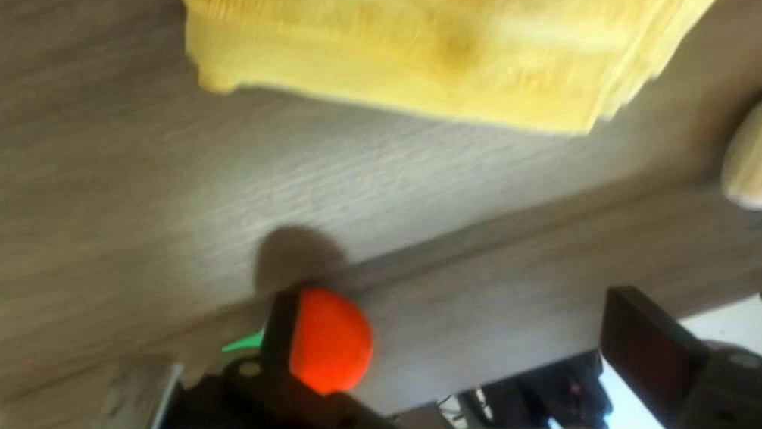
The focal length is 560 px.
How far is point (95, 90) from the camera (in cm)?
17.9
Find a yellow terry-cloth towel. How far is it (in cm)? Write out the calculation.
Pixel: (521, 51)
Edge pixels: (189, 54), (671, 54)
Size in pixels = 671 - 189 = 482 px
Real size ≈ 16.7 cm
Distance from the camera = focal length · real size / size in pixels = 560 · 16.7 / 482 = 19.4 cm
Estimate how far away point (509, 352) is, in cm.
35.3
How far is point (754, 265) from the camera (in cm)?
34.0
